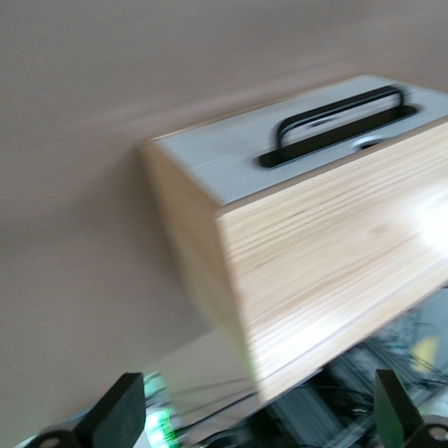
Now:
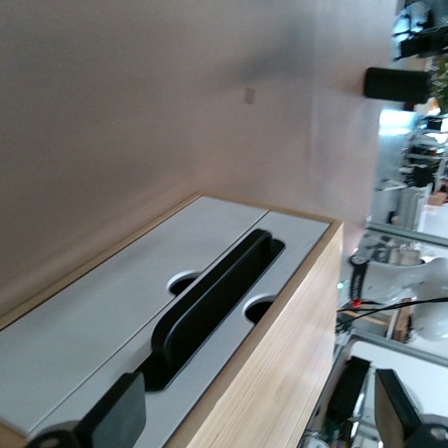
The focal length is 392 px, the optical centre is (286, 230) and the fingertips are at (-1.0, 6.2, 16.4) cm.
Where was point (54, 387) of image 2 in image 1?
[213, 154]
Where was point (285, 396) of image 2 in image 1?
[388, 242]
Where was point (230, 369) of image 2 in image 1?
[321, 169]
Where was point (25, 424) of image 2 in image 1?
[192, 165]
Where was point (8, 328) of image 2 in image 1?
[202, 126]
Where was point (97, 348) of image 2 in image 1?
[244, 143]
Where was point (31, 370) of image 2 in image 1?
[205, 146]
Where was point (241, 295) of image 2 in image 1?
[358, 133]
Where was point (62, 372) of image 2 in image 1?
[220, 150]
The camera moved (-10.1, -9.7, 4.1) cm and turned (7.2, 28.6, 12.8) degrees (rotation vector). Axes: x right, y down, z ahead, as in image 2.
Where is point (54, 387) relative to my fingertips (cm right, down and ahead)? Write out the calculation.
Match in image 1: (213, 154)
Lens distortion: small
Without the rotation = (213, 154) rotated by (-7.2, -28.6, -12.8) degrees = (-43, 240)
Disparity in y = 240 - 387 = -147 px
Pixels from centre = 240 - 230 = 10 px
Depth = (focal length * move down - pixels from centre * move ahead) / disparity = (392 * (-9.7) - 10 * 4.1) / (-147) = (-3802.4 - 41) / (-147) = -3843.4 / (-147) = 26.1 cm
Right of the camera ~ -15.6 cm
Down from the camera ~ 10.5 cm
Offset = (right, down, depth) - fingertips = (-15.6, 10.5, 26.1) - (-1.0, 6.2, 16.4) = (-14.6, 4.3, 9.7) cm
Is that point where the fingertips would close? no
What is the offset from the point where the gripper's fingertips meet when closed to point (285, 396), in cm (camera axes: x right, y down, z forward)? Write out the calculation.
Match in image 1: (388, 242)
Lens distortion: small
Without the rotation = (388, 242) rotated by (-7.2, -28.6, -12.8) degrees = (195, 291)
Disparity in y = 291 - 396 = -105 px
Pixels from centre = 291 - 230 = 61 px
Depth = (focal length * move down - pixels from centre * move ahead) / disparity = (392 * (-9.7) - 61 * 4.1) / (-105) = (-3802.4 - 250.1) / (-105) = -4052.5 / (-105) = 38.6 cm
Right of the camera = (x - centre x) * depth / focal length = (285 - 286) * 38.6 / 392 = -0.1 cm
Down from the camera = (y - centre y) * depth / focal length = (396 - 230) * 38.6 / 392 = 16.3 cm
Offset = (right, down, depth) - fingertips = (-0.1, 16.3, 38.6) - (-1.0, 6.2, 16.4) = (0.9, 10.1, 22.2) cm
Is that point where the fingertips would close? no
